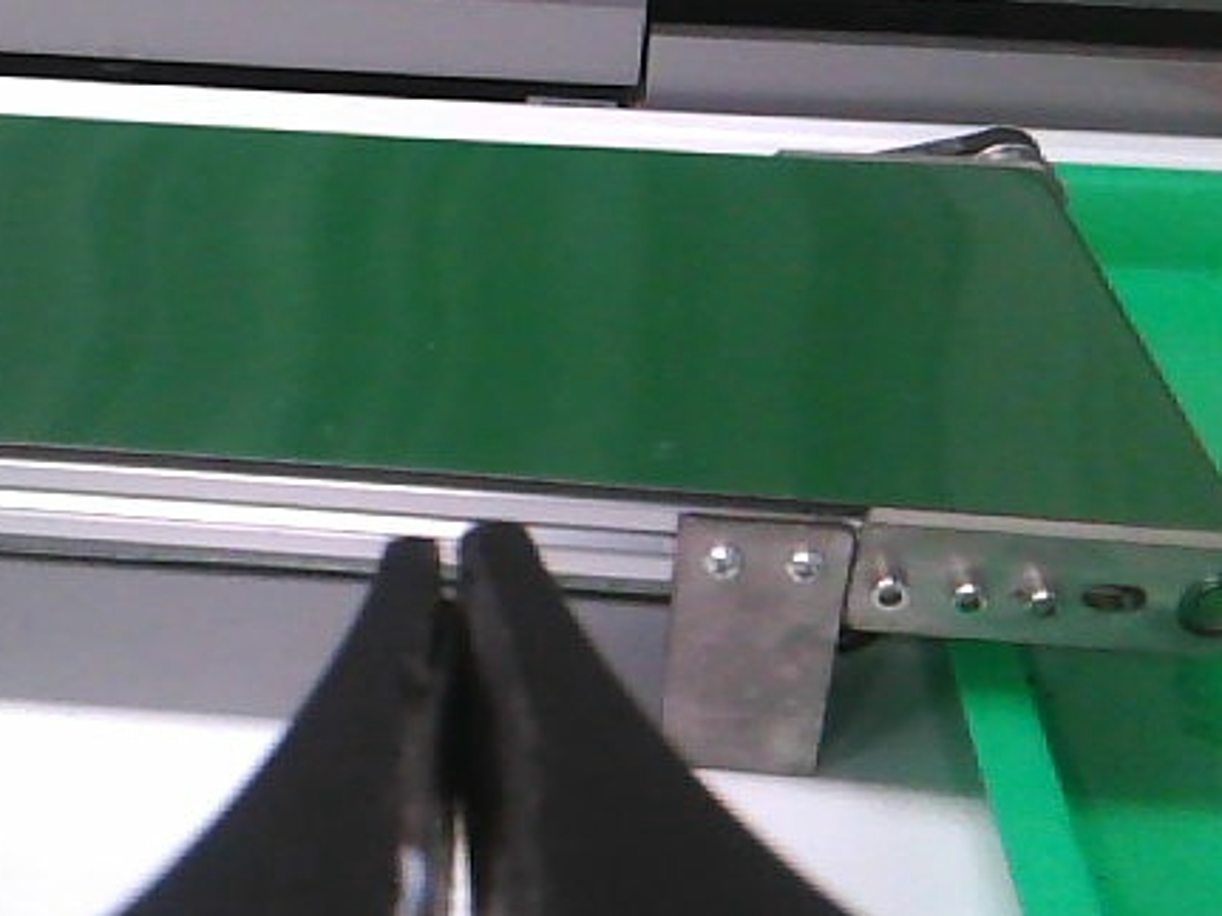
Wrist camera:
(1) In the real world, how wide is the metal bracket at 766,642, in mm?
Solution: 33 millimeters
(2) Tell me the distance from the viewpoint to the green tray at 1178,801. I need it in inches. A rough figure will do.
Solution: 12 inches
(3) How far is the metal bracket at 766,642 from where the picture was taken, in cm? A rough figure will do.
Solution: 29 centimeters
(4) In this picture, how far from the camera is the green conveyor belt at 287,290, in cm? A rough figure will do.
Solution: 34 centimeters
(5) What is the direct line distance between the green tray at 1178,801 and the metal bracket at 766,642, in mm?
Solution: 97 millimeters
